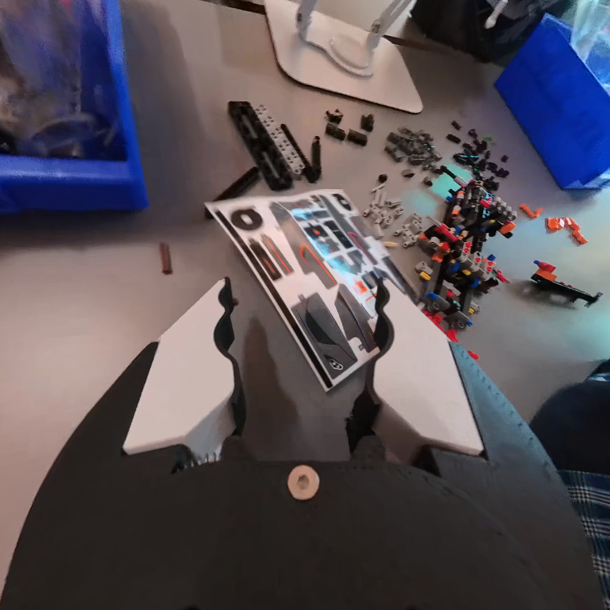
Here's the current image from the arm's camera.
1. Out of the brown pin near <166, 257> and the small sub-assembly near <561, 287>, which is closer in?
brown pin
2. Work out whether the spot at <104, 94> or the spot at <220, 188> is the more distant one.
spot at <220, 188>
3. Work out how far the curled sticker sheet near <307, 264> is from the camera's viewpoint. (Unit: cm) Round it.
21
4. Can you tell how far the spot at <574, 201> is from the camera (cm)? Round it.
47
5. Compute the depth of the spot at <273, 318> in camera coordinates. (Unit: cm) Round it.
20
